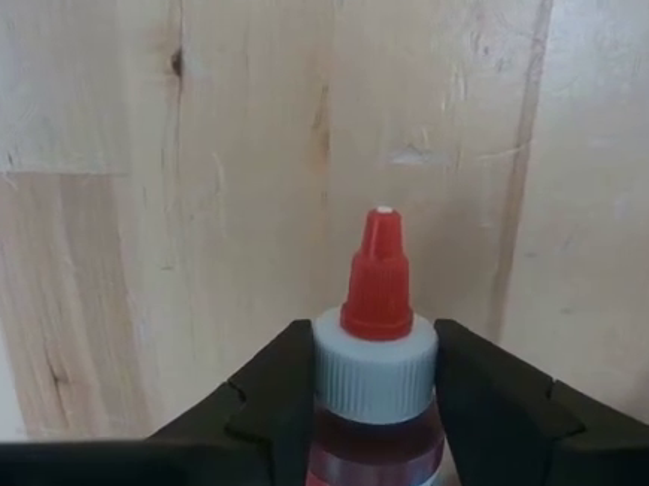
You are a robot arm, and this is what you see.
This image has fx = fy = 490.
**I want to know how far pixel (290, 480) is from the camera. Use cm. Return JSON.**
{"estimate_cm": 7.3}

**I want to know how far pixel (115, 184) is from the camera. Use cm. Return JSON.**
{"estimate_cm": 11.6}

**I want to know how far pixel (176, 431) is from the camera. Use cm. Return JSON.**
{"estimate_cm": 6.0}

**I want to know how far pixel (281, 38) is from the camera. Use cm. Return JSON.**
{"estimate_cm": 10.3}

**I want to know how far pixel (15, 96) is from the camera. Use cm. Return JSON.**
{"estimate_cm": 11.2}

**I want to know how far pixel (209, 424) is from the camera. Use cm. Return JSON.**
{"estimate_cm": 6.2}

